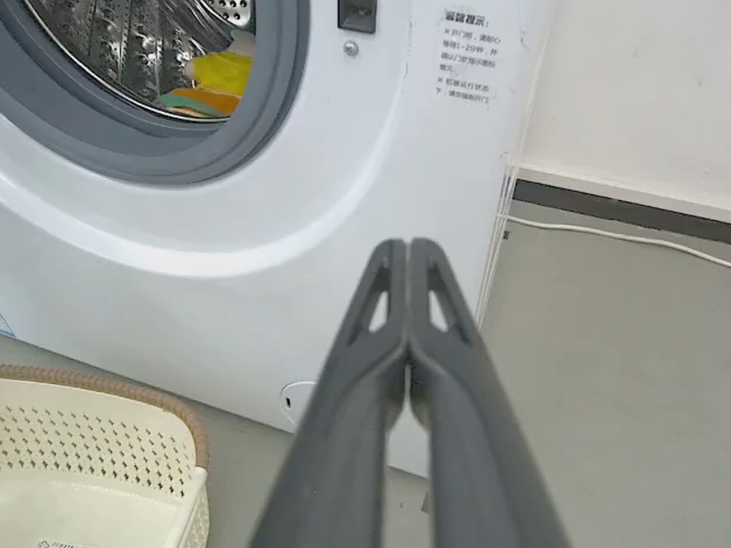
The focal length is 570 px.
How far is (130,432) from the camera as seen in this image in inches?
21.76

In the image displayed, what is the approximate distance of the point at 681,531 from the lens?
23.08 inches

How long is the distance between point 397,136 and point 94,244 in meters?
0.335

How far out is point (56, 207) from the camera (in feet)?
1.749

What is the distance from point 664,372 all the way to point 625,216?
0.293m

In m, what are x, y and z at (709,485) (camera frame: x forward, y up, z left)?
(0.619, -0.231, -0.374)

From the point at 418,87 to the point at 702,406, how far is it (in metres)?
0.600

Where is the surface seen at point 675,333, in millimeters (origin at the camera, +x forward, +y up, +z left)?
(764, -80, -422)

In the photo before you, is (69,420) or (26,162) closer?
(26,162)

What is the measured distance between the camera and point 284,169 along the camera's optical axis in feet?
1.337

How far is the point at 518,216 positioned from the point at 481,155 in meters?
0.638

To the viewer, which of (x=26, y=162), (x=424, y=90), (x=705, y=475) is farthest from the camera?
(x=705, y=475)

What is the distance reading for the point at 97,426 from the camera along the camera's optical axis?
56.0 centimetres

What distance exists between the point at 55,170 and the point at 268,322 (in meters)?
0.230

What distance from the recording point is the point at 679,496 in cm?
61.1

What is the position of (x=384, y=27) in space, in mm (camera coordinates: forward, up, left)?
(309, 140, -10)

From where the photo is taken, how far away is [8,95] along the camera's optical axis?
461 mm

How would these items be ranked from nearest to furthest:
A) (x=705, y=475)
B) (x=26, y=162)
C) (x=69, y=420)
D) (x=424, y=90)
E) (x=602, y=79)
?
(x=424, y=90) → (x=26, y=162) → (x=69, y=420) → (x=705, y=475) → (x=602, y=79)

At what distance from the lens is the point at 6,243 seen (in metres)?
0.571

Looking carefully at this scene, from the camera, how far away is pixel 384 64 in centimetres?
32.4

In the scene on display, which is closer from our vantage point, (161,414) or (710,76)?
(161,414)

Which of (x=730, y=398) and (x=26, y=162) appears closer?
(x=26, y=162)

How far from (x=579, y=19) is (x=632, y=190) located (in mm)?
286
